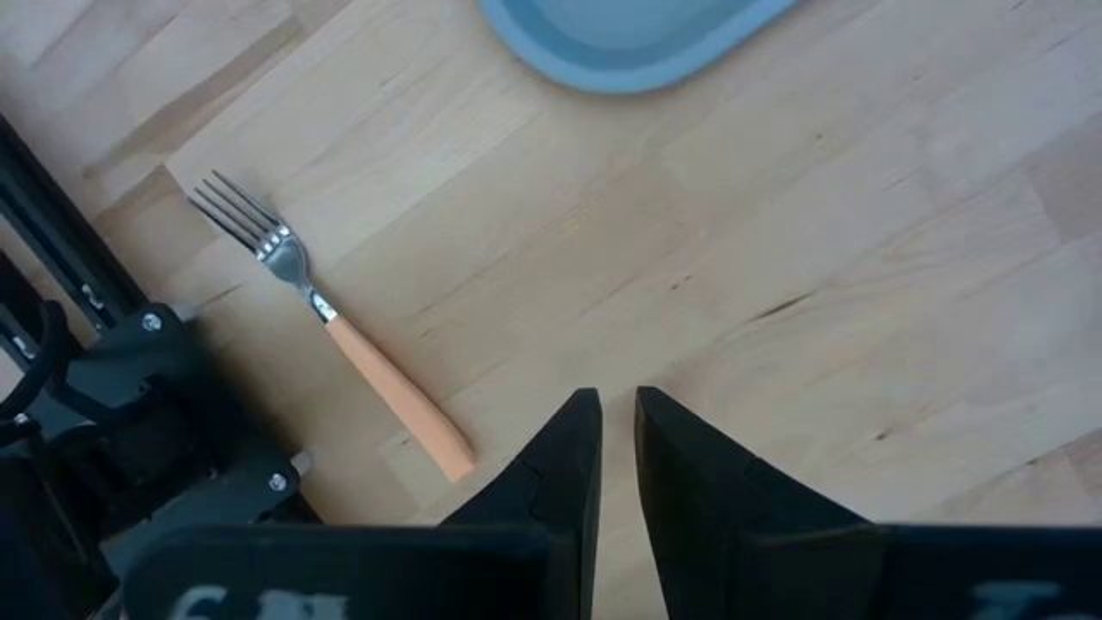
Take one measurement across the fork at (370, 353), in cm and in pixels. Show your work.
True size ≈ 20.4 cm
Edge pixels: (207, 179), (473, 463)
Size in pixels = √((473 − 207)² + (463 − 179)²) = 389 px
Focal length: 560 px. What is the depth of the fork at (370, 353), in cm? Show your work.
Depth = focal length × true size ÷ size in pixels = 560 × 20.4 ÷ 389 = 29.4 cm
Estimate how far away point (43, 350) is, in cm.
27.9
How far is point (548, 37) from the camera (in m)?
0.248
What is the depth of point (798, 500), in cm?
6.3
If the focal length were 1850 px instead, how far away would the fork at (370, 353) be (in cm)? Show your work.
Depth = focal length × true size ÷ size in pixels = 1850 × 20.4 ÷ 389 = 97.0 cm
